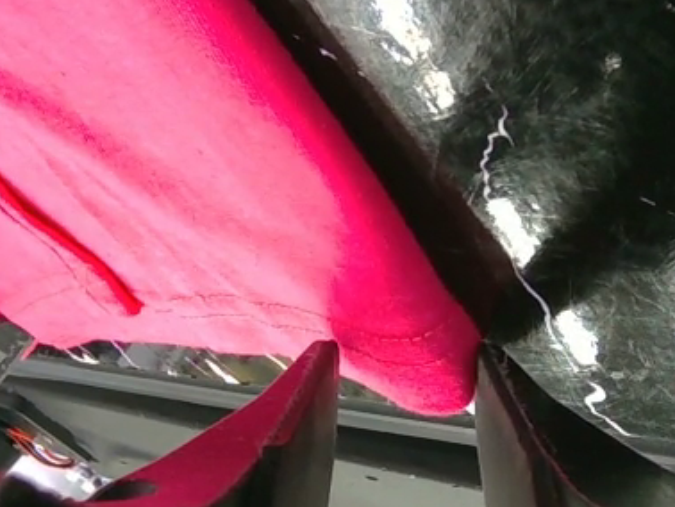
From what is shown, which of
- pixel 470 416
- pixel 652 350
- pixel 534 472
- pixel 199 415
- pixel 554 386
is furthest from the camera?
pixel 199 415

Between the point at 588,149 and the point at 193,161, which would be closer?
the point at 588,149

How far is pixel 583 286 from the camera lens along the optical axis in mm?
119

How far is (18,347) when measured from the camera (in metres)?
0.286

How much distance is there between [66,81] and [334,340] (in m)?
0.074

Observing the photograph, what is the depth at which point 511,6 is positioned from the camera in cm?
8.6

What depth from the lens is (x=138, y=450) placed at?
1.368 ft

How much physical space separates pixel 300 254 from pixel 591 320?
56 millimetres

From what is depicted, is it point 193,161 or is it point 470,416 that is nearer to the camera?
point 193,161

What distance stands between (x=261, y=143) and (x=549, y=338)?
6.7cm

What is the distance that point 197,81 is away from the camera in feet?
0.381

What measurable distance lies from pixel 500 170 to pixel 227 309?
0.091 meters

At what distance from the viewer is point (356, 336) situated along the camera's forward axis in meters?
0.145

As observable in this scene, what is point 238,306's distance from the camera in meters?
0.172

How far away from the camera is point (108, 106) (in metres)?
0.137

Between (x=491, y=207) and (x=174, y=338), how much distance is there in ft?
0.440

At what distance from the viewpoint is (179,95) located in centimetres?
12.2

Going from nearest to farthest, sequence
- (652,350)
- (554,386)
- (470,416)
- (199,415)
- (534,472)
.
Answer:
1. (534,472)
2. (652,350)
3. (554,386)
4. (470,416)
5. (199,415)

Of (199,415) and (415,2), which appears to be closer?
(415,2)

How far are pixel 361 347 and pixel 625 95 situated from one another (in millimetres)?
79

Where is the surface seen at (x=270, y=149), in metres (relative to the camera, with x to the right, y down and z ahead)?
(-0.011, -0.017, 0.119)

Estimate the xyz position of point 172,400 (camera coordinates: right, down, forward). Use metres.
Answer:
(-0.075, 0.067, 0.327)

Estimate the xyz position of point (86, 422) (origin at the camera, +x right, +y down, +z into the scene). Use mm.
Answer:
(-147, 100, 428)
